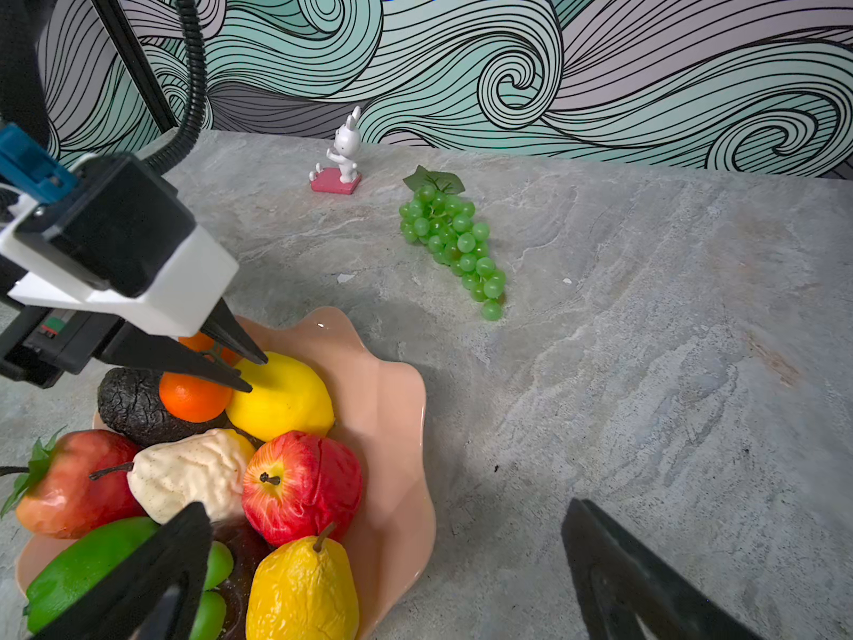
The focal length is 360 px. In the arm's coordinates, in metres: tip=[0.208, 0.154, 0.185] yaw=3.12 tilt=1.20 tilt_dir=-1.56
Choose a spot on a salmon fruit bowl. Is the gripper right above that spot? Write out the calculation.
Salmon fruit bowl: at (386, 399)
Spot straight below the gripper: (403, 585)
Error right in the picture ≈ -0.009 m
Error up in the picture ≈ 0.111 m
Picture right, in the arm's axes = (cos(yaw), sin(yaw)) = (cos(3.12), sin(3.12)) = (-1.000, 0.022)
Picture up, in the arm's axes = (-sin(yaw), cos(yaw)) = (-0.022, -1.000)
Move = error right * picture right + error up * picture up = -0.009 * (-1.000, 0.022) + 0.111 * (-0.022, -1.000) = (0.007, -0.111) m
Goal = tip + move = (0.208, 0.154) + (0.007, -0.111) = (0.215, 0.043) m
Length of the move = sqrt(0.007^2 + (-0.111)^2) = 0.111 m
Lined up (within 0.02 m)? 0.111 >= 0.02, so no
